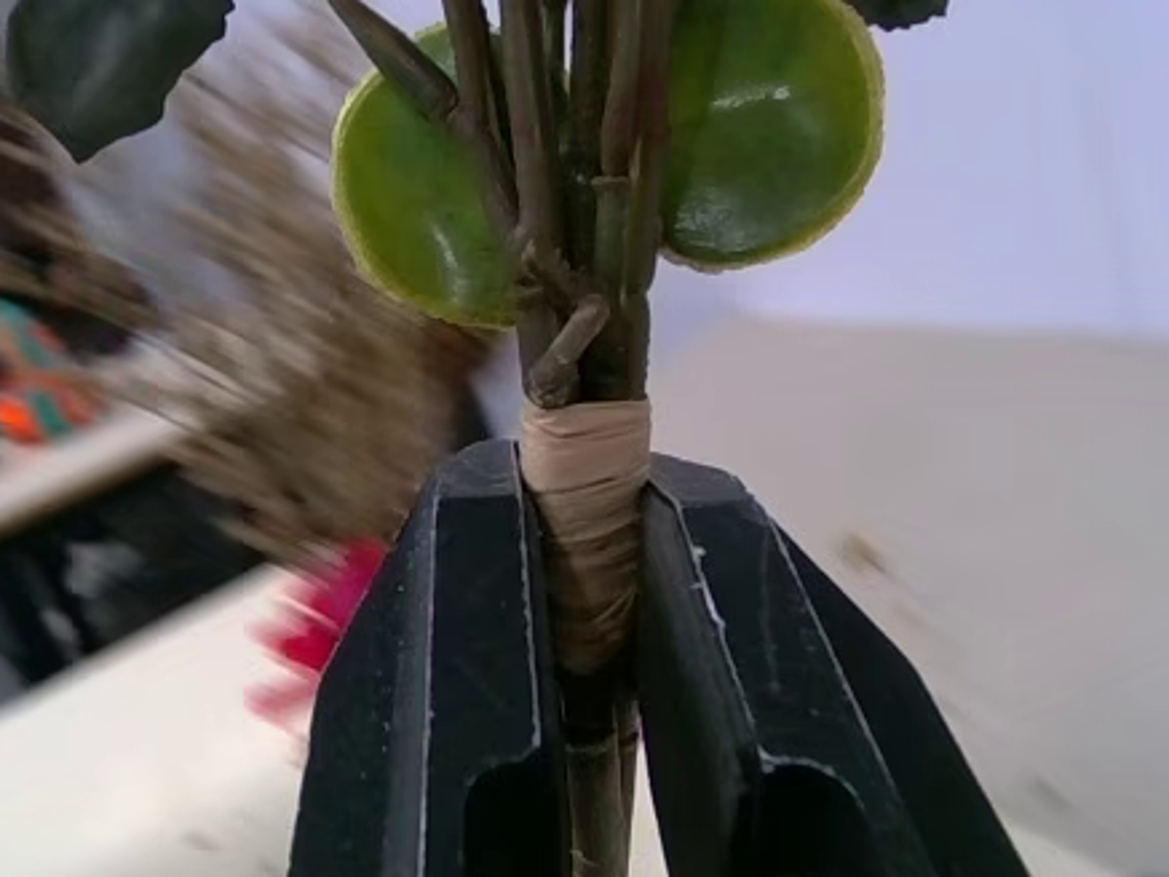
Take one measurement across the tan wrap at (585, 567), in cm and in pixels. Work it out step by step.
Real size ~ 2.2 cm
Edge pixels: (585, 405), (585, 672)
Size in pixels = 672 - 405 = 267 px
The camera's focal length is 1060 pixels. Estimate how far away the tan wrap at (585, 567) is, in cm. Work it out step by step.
Depth = focal length * real size / size in pixels = 1060 * 2.2 / 267 = 8.7 cm
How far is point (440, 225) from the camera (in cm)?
9.1
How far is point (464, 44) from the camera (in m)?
0.082
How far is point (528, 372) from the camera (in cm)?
8.7
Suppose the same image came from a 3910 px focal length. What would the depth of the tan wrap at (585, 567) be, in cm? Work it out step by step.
Depth = focal length * real size / size in pixels = 3910 * 2.2 / 267 = 32.2 cm
